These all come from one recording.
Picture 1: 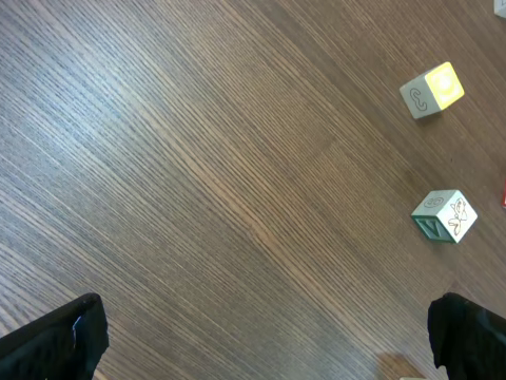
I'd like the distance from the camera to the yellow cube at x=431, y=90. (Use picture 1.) Around 10.3 inches
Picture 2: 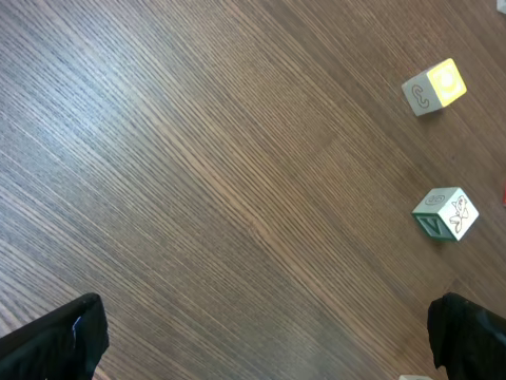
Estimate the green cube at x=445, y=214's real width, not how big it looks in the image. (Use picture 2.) Around 1.7 inches
